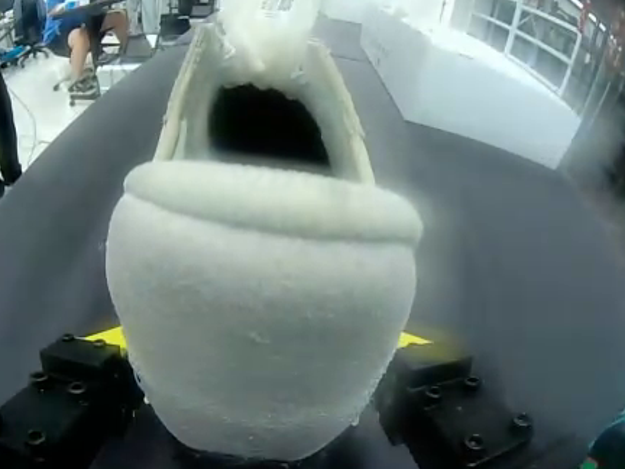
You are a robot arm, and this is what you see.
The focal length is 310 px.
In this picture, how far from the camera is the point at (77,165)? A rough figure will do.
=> 19 cm.
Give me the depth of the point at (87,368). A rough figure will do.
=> 6 cm.
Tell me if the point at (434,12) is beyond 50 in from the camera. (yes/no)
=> Yes.
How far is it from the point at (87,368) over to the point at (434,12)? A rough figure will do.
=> 491 cm.
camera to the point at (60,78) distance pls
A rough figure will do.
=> 186 cm.
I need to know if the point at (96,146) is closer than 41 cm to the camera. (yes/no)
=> Yes.
